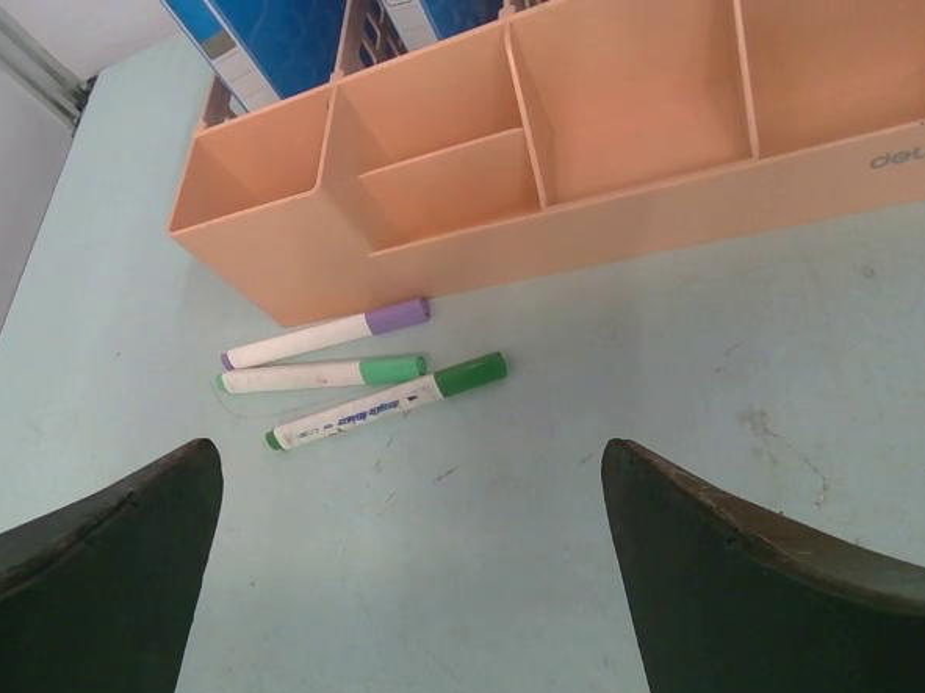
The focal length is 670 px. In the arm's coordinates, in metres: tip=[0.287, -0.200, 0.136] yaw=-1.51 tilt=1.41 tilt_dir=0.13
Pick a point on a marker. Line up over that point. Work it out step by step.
Marker: pixel (481, 371)
Spot straight below the gripper: (552, 578)
Error right in the picture ≈ -0.020 m
Error up in the picture ≈ 0.089 m
Picture right, in the arm's axes = (cos(yaw), sin(yaw)) = (cos(-1.51), sin(-1.51)) = (0.061, -0.998)
Picture up, in the arm's axes = (-sin(yaw), cos(yaw)) = (0.998, 0.061)
Move = error right × picture right + error up × picture up = -0.020 × (0.061, -0.998) + 0.089 × (0.998, 0.061) = (0.088, 0.025) m
Target = tip + move = (0.287, -0.200) + (0.088, 0.025) = (0.375, -0.175) m
Distance to move = √(0.088² + 0.025²) = 0.091 m
Lined up before the move (within 0.02 m)? 0.091 ≥ 0.02, so no
